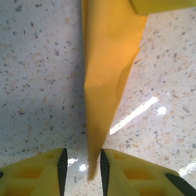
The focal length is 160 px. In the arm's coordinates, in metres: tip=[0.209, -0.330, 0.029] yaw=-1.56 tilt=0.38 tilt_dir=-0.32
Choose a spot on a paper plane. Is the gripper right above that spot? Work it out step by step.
Paper plane: at (108, 69)
Spot straight below the gripper: (80, 143)
Offset right in the picture: about 0.018 m
Offset up in the picture: about 0.051 m
Picture right, in the arm's axes = (cos(yaw), sin(yaw)) = (cos(-1.56), sin(-1.56)) = (0.011, -1.000)
Picture up, in the arm's axes = (-sin(yaw), cos(yaw)) = (1.000, 0.011)
Move = offset right * picture right + offset up * picture up = 0.018 * (0.011, -1.000) + 0.051 * (1.000, 0.011) = (0.051, -0.017) m
Target = tip + move = (0.209, -0.330) + (0.051, -0.017) = (0.260, -0.347) m
Distance to move = sqrt(0.051^2 + (-0.017)^2) = 0.054 m
Lined up (within 0.02 m)? 0.054 >= 0.02, so no
